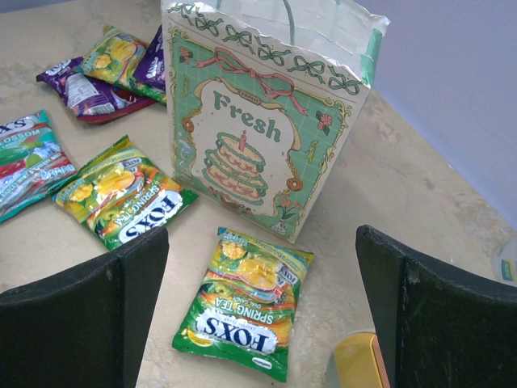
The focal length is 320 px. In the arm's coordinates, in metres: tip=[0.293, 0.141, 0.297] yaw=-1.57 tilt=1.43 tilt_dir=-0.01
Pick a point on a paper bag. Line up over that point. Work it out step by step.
Paper bag: pixel (264, 109)
Where the gripper would land: (233, 323)
Gap right in the image ~ 0.013 m
Gap up in the image ~ 0.175 m
Image right, in the arm's axes = (cos(yaw), sin(yaw)) = (cos(-1.57), sin(-1.57)) = (0.001, -1.000)
Image up, in the arm's axes = (-sin(yaw), cos(yaw)) = (1.000, 0.001)
Move = gap right * image right + gap up * image up = 0.013 * (0.001, -1.000) + 0.175 * (1.000, 0.001) = (0.175, -0.013) m
New position = tip + move = (0.293, 0.141) + (0.175, -0.013) = (0.468, 0.128) m
Distance to move = sqrt(0.175**2 + (-0.013)**2) = 0.175 m
Lined up to begin with (within 0.02 m)? 0.175 >= 0.02, so no
